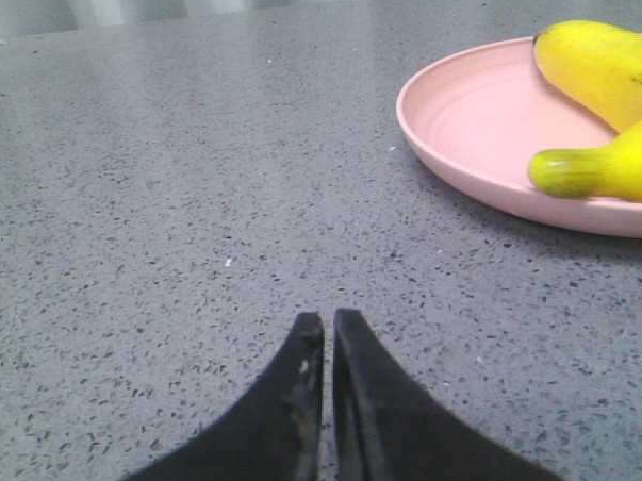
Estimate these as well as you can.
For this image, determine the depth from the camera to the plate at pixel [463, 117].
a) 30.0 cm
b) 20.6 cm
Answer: a
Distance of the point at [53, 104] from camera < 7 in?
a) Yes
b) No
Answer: b
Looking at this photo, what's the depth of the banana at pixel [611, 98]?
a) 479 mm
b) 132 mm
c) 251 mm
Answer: c
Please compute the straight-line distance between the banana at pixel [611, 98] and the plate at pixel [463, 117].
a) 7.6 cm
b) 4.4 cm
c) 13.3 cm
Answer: a
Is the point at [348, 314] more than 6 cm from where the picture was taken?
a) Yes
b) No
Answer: a
